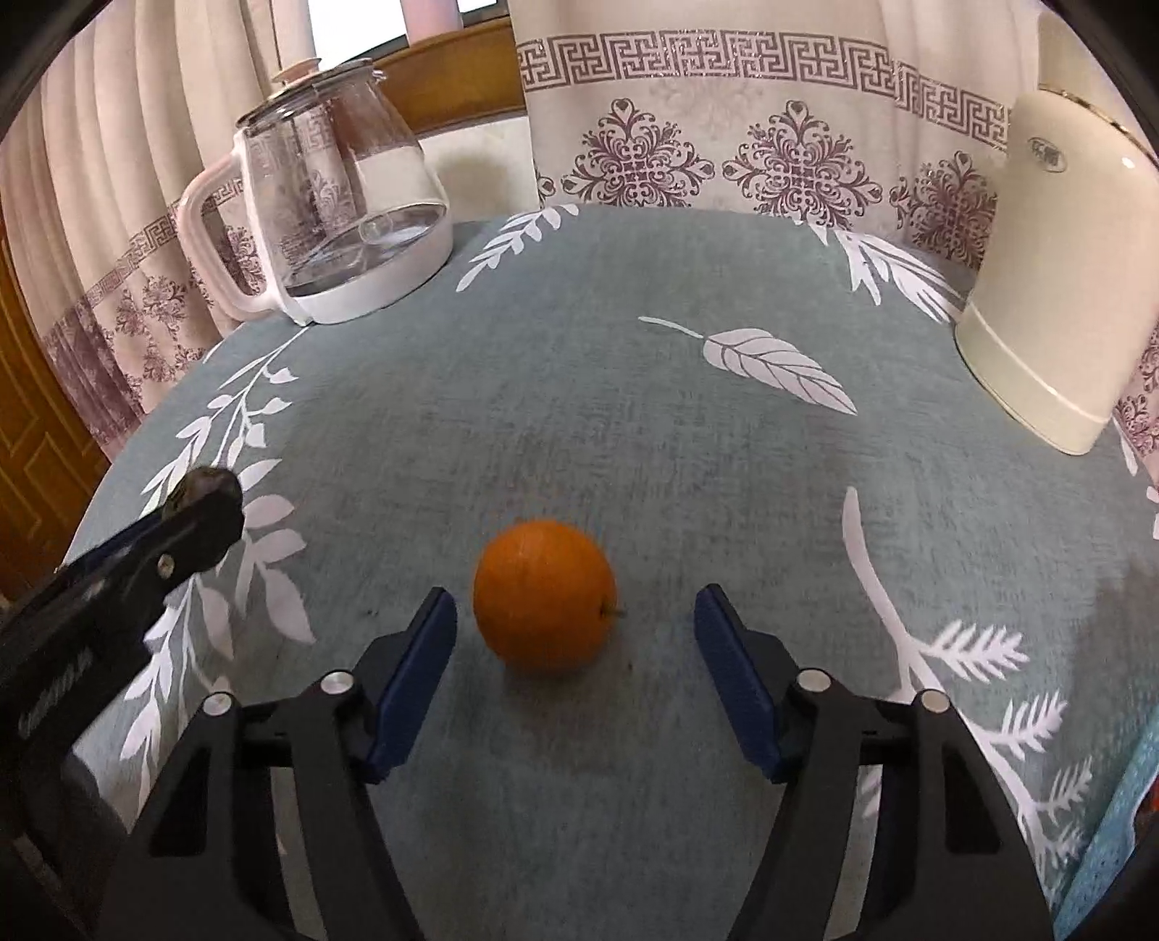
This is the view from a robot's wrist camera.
**Question:** Is the width of the orange at pixel <543, 595> above 1 in? Answer yes or no.
**Answer:** Yes

**Question:** Tell me how far it is between the dark fruit at pixel <204, 478> and the orange at pixel <543, 595>. Measure in inches.
**Answer:** Estimated: 5 in.

